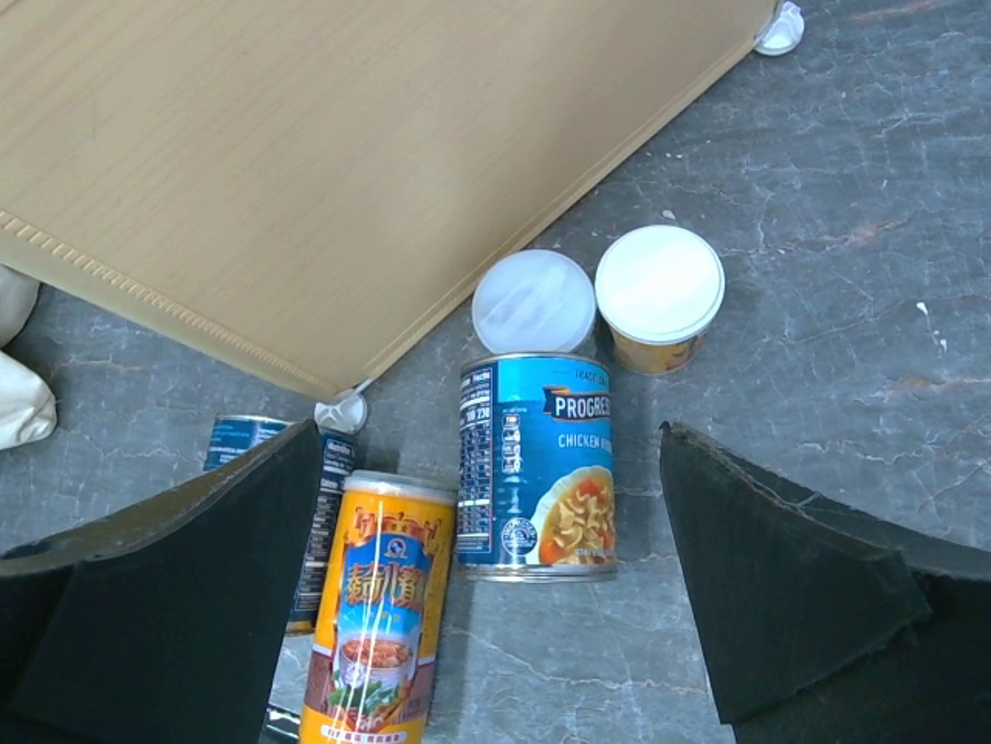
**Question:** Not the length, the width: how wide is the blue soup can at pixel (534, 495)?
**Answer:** around 7.7 centimeters

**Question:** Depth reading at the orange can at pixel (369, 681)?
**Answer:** around 29.7 centimeters

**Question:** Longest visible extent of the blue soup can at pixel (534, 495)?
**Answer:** around 10.8 centimeters

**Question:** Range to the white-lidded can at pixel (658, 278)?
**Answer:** around 31.6 centimeters

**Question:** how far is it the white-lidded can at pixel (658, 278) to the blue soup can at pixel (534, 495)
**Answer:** around 13.0 centimeters

